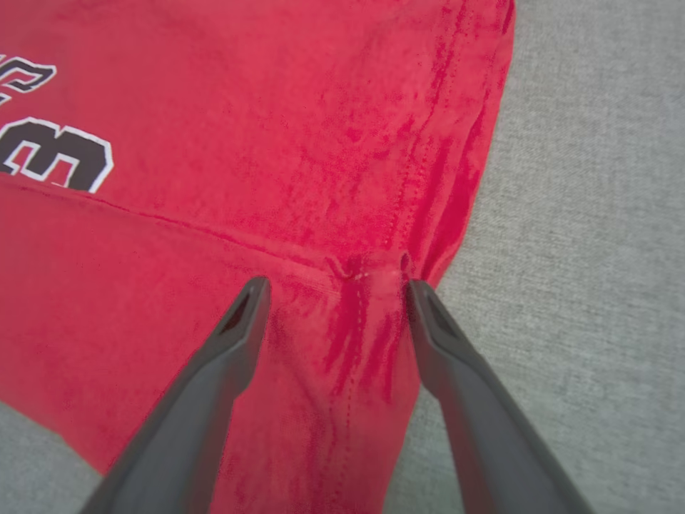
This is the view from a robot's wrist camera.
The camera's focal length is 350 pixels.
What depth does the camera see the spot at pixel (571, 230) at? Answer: 11.8 cm.
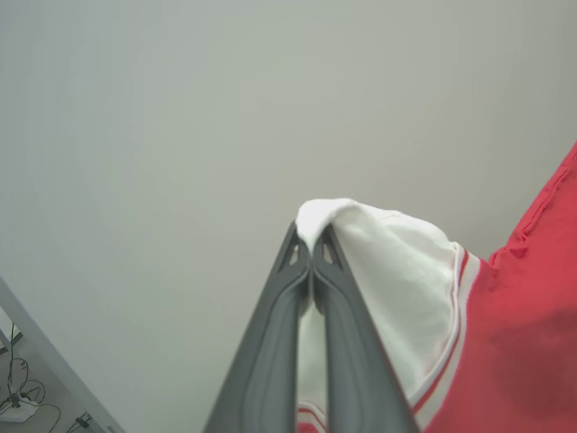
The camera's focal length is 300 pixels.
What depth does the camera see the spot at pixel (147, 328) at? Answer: 44.5 cm.
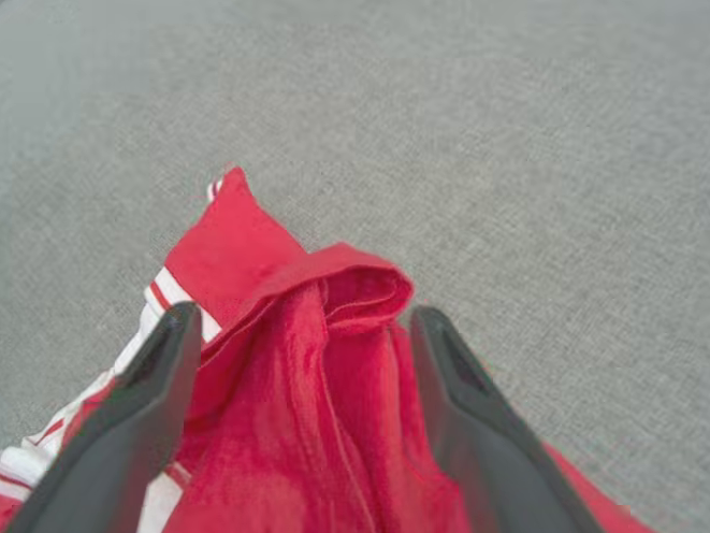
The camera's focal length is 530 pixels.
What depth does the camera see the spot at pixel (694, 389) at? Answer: 18.6 cm.
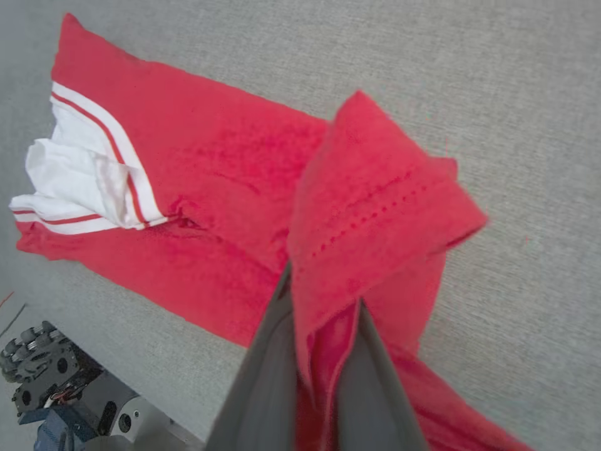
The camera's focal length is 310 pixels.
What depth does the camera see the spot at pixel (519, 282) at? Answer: 15.0 cm.
